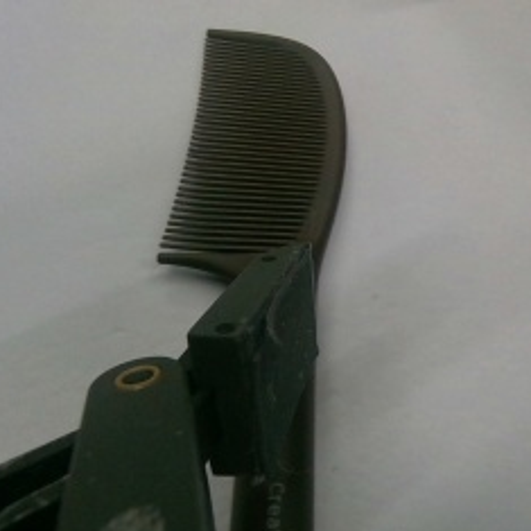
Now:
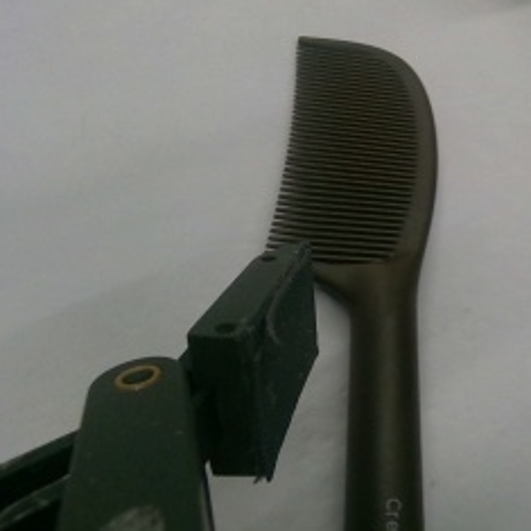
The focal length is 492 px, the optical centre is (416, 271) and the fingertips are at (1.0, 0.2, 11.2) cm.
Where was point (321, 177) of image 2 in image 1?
[224, 168]
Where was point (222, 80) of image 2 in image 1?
[124, 73]
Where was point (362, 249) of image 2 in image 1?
[262, 240]
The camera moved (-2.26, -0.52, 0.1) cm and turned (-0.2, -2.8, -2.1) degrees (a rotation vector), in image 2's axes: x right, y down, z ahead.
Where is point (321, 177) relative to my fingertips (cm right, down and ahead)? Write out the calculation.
In image 1: (224, 168)
Lens distortion: small
Corrected for the turn = (224, 168) rotated by (0.2, 2.8, 2.1) degrees = (255, 162)
Parallax in x = 255 − 321 = -66 px
Pixels from centre = 255 − 416 = -161 px
Depth = (focal length × move right − pixels from centre × move ahead) / parallax = (492 × (-2.26) − (-161) × 0.1) / (-66) = (-1111.92 − (-16.1)) / (-66) = -1095.82 / (-66) = 16.6 cm
Right of the camera = (x − centre x) × depth / focal length = (321 − 416) × 16.6 / 492 = -3.2 cm
Down from the camera = (y − centre y) × depth / focal length = (177 − 271) × 16.6 / 492 = -3.2 cm
Offset = (right, down, depth) − fingertips = (-3.2, -3.2, 16.6) − (1.0, 0.2, 11.2) = (-4.2, -3.4, 5.4) cm
Between the fingers? no
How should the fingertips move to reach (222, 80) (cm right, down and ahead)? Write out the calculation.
In image 1: (124, 73)
Lens distortion: small
Corrected for the turn = (124, 73) rotated by (0.2, 2.8, 2.1) degrees = (162, 66)
Parallax in x = 162 − 222 = -60 px
Pixels from centre = 162 − 416 = -254 px
Depth = (focal length × move right − pixels from centre × move ahead) / parallax = (492 × (-2.26) − (-254) × 0.1) / (-60) = (-1111.92 − (-25.4)) / (-60) = -1086.52 / (-60) = 18.1 cm
Right of the camera = (x − centre x) × depth / focal length = (222 − 416) × 18.1 / 492 = -7.1 cm
Down from the camera = (y − centre y) × depth / focal length = (80 − 271) × 18.1 / 492 = -7.0 cm
Offset = (right, down, depth) − fingertips = (-7.1, -7.0, 18.1) − (1.0, 0.2, 11.2) = (-8.1, -7.2, 6.9) cm
Between the fingers? no
